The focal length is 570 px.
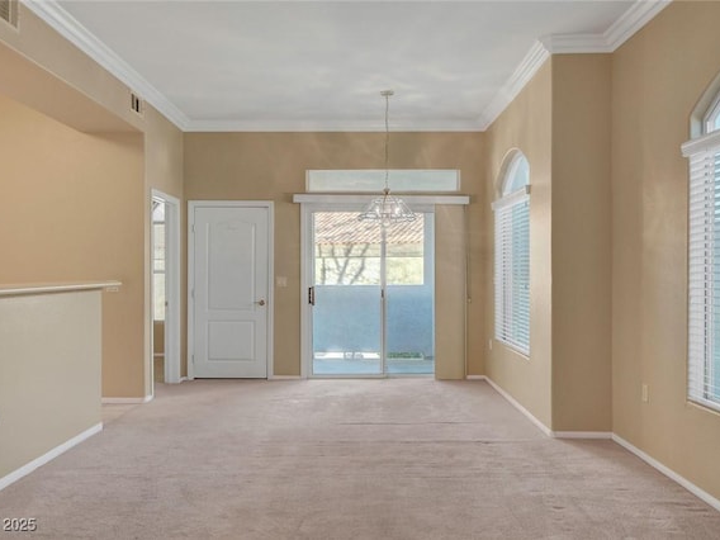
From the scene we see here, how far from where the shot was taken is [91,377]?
428cm

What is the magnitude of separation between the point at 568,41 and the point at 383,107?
7.15 feet

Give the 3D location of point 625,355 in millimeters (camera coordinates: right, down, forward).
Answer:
(1863, 600, 3934)

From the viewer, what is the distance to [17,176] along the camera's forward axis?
529cm

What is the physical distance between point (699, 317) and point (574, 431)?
1426mm

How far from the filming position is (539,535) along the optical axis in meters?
2.66

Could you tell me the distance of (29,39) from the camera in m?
3.52

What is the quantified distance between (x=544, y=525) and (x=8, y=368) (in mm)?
3088

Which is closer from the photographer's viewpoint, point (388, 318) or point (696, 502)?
point (696, 502)

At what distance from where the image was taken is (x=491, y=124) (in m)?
6.23

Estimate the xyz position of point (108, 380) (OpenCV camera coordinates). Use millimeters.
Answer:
(-2359, 1040, 5353)

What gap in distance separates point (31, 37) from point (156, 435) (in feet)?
9.33

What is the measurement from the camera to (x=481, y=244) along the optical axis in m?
6.53

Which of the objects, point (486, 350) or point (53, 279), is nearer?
point (53, 279)

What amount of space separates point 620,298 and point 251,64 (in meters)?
3.41

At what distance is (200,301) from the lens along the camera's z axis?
6593mm

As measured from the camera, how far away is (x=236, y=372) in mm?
6601

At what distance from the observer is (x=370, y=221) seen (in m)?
6.53

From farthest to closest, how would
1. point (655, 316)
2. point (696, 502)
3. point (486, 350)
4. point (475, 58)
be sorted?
point (486, 350), point (475, 58), point (655, 316), point (696, 502)

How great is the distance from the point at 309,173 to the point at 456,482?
420 centimetres

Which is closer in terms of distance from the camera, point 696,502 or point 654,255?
point 696,502

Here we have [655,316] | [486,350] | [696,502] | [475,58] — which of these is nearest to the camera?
[696,502]

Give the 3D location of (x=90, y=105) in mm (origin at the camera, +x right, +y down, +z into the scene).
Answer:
(-2098, -1280, 4449)
